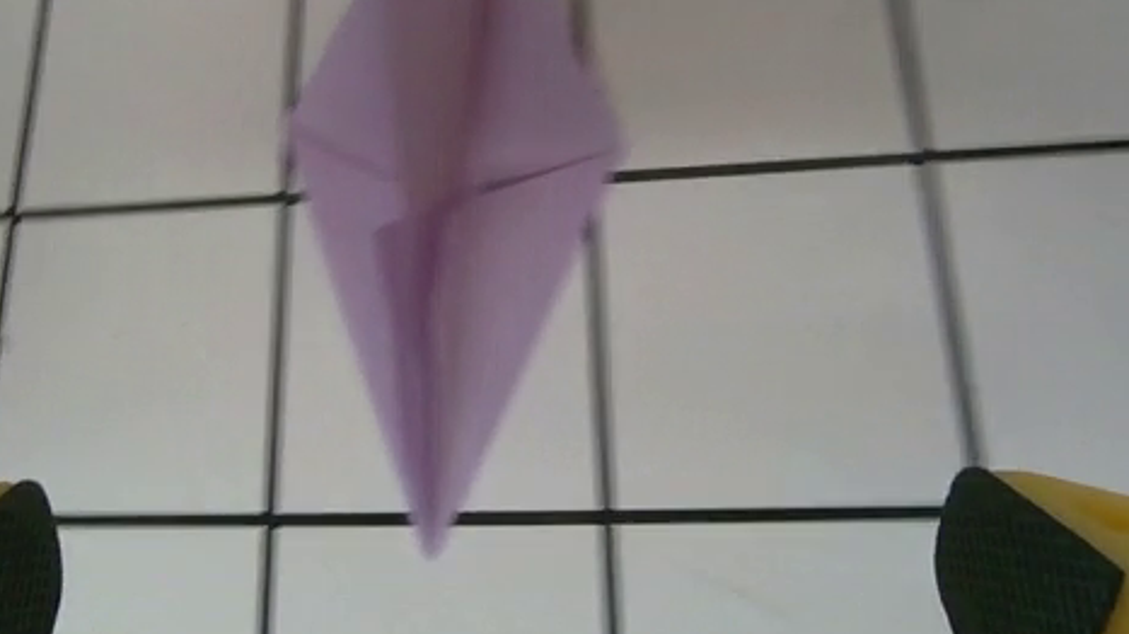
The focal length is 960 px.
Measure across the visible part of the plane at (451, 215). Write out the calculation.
True span ≈ 9.5 cm
Edges: (299, 168), (571, 253)
Span in pixels = √((571 − 299)² + (253 − 168)²) = 285 px
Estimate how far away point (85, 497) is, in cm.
29.5
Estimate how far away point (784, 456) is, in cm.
26.5
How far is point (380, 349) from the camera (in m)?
0.294
